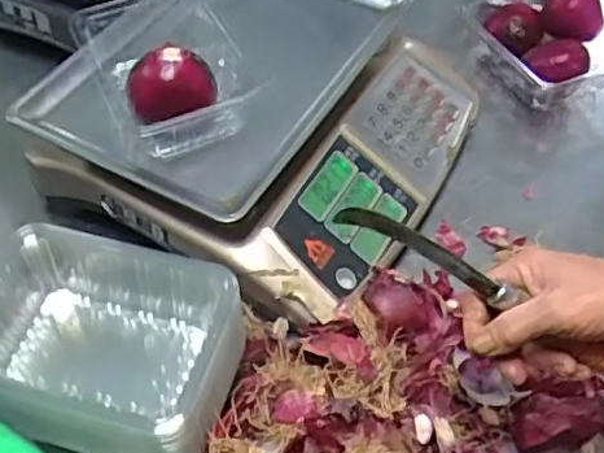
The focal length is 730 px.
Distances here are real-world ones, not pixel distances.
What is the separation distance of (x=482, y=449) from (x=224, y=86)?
1.246 ft

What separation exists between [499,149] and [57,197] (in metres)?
0.459

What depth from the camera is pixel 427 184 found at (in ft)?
2.304

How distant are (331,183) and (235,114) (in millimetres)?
106

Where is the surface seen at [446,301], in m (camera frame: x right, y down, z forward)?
(0.125, 0.065, 0.631)

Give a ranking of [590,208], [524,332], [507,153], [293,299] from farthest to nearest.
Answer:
[507,153]
[590,208]
[293,299]
[524,332]

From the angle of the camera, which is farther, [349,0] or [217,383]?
[349,0]

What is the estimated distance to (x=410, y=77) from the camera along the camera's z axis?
0.752 meters

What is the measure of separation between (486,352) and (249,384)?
0.175 metres

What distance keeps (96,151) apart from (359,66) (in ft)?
0.878

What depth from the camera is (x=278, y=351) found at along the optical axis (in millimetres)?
579

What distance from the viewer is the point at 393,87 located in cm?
72.9

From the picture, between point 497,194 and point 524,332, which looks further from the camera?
point 497,194

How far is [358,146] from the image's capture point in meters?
0.680

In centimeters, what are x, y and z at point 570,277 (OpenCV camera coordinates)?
(16.2, 3.1, 44.4)

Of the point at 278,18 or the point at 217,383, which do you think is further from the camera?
the point at 278,18

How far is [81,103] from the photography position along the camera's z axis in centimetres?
62.9

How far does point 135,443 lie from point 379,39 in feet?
1.489

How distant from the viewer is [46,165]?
0.650 metres

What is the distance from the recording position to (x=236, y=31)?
698 millimetres

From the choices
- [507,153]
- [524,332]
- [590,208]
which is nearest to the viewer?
[524,332]

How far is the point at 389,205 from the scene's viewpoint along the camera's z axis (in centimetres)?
67.2

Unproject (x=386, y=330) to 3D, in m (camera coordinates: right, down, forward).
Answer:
(0.069, 0.085, 0.596)
